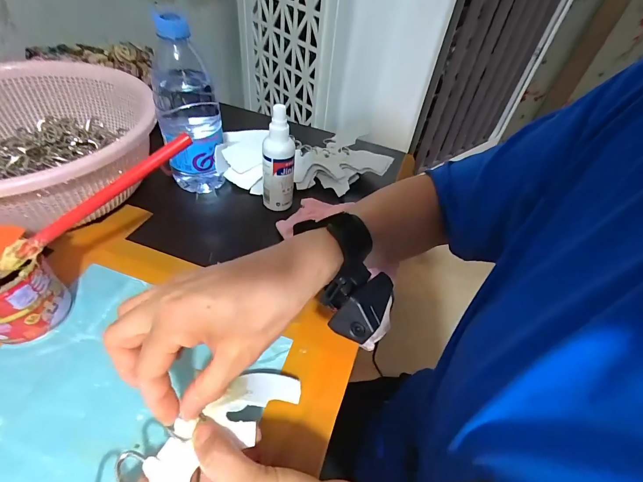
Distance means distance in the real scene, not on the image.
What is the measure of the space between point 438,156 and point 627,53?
0.833 m

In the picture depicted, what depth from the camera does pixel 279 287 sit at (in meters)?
0.205

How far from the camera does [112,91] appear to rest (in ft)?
1.515

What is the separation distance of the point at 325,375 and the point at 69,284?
10.76 inches

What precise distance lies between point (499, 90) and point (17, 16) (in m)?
0.958

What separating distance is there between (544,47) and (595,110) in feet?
2.796

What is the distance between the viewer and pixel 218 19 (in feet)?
2.702

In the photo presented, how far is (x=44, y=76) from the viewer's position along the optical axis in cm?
45.7

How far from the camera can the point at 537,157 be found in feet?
0.809

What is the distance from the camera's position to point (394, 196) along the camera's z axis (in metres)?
0.340

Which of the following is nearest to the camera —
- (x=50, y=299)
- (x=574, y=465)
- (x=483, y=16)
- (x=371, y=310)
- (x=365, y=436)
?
(x=574, y=465)

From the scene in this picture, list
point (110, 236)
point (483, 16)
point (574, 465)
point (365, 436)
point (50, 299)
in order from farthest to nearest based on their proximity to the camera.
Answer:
1. point (483, 16)
2. point (365, 436)
3. point (110, 236)
4. point (50, 299)
5. point (574, 465)

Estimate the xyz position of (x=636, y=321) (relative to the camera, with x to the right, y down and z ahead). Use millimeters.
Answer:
(146, 37, 154)

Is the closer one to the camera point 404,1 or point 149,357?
point 149,357

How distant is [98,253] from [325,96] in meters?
0.576

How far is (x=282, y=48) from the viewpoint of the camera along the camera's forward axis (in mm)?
778

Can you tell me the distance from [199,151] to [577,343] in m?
0.397

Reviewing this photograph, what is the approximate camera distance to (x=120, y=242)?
1.232ft

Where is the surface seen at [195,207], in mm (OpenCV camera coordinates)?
(-171, -45, 450)

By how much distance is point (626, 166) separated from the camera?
0.632 ft

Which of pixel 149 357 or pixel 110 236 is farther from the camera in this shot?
pixel 110 236

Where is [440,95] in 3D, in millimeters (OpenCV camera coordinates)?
(254, -312, 709)

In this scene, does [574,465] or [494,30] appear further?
[494,30]
